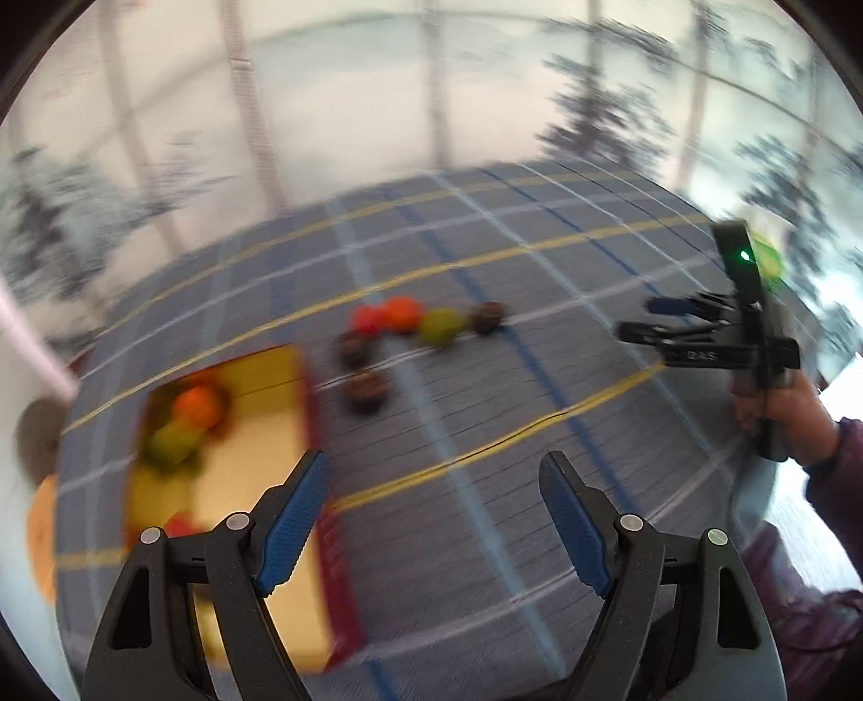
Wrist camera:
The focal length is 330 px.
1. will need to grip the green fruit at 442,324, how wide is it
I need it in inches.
1.3
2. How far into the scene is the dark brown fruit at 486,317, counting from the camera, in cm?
29.0
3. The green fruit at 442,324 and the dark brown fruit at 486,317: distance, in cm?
4.3
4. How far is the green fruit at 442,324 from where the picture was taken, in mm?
278
